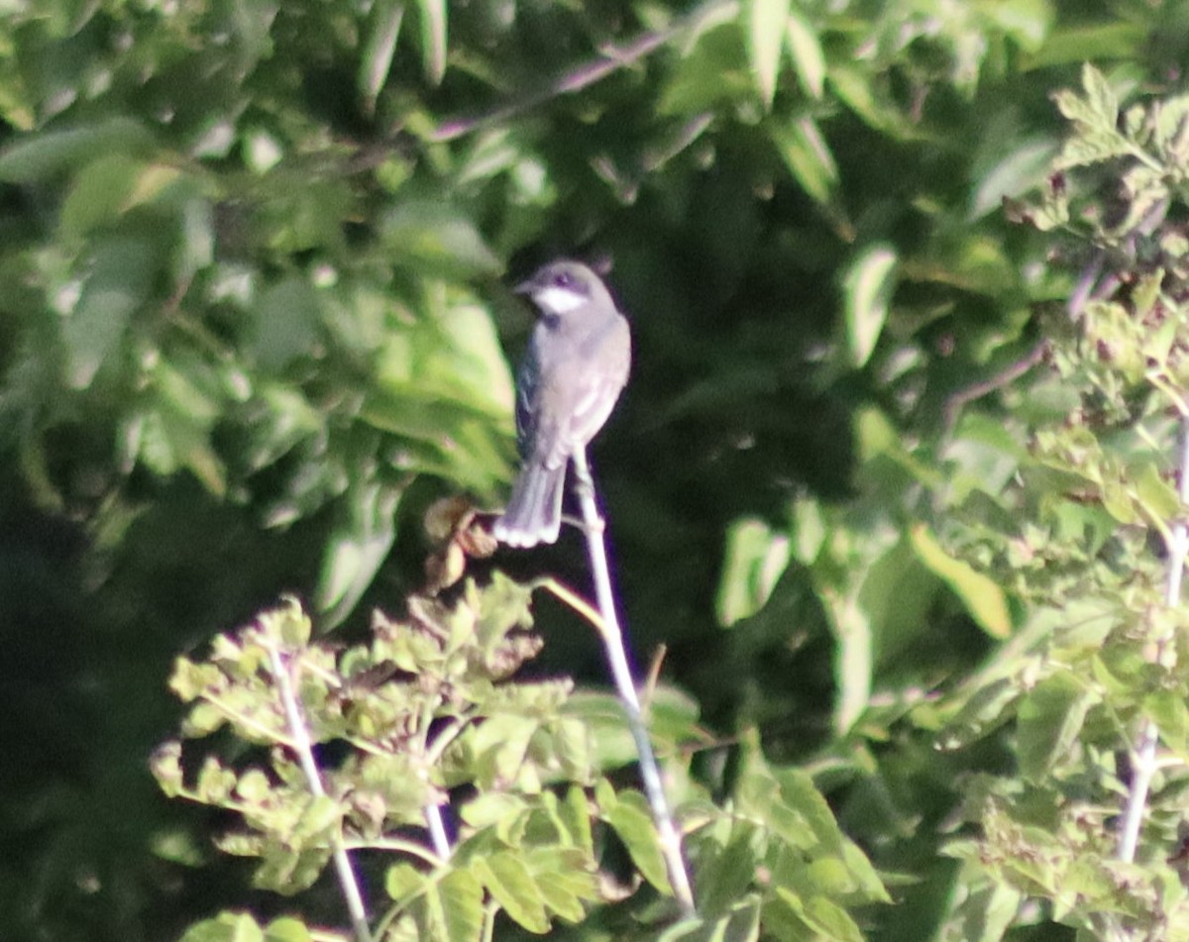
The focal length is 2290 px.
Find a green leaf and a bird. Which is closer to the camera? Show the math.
Green leaf: pixel (106, 306), depth: about 138.3 cm
Bird: pixel (561, 392), depth: about 164.9 cm
Compare the depths: 138.3 < 164.9
Answer: green leaf
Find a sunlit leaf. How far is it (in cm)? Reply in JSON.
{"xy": [868, 298], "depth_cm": 144.0}
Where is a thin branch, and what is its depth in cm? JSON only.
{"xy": [630, 687], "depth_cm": 132.6}
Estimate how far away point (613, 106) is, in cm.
152.7
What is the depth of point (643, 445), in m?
1.70
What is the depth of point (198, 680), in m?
1.28
